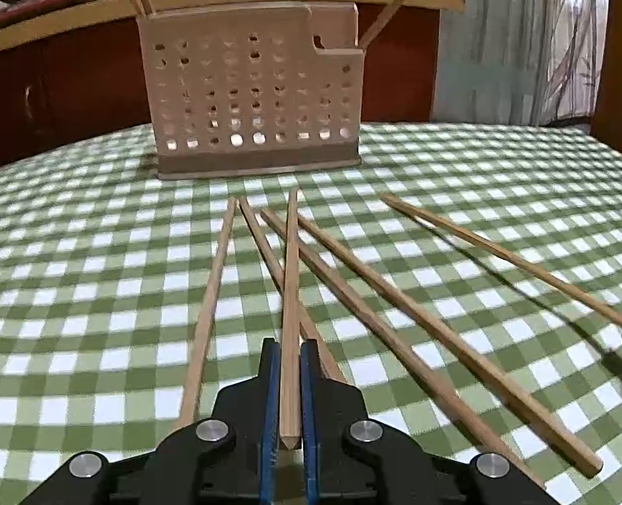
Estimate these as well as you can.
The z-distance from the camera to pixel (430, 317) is 0.20 m.
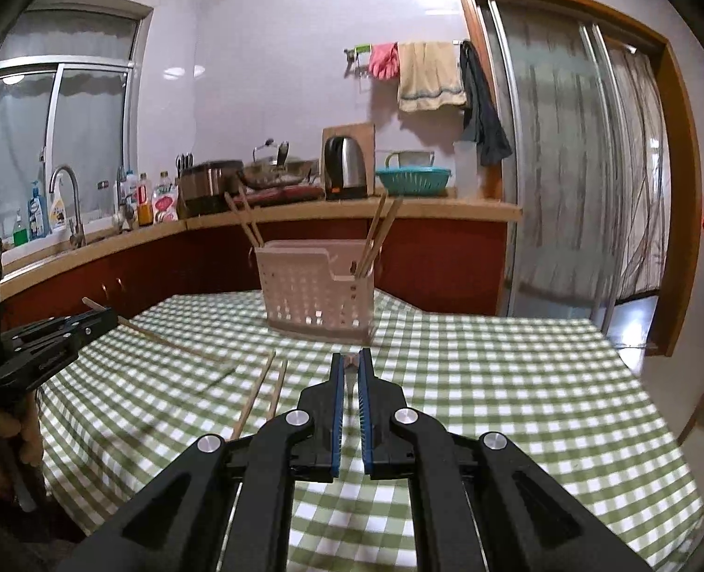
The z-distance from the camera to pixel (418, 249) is 0.75 m.
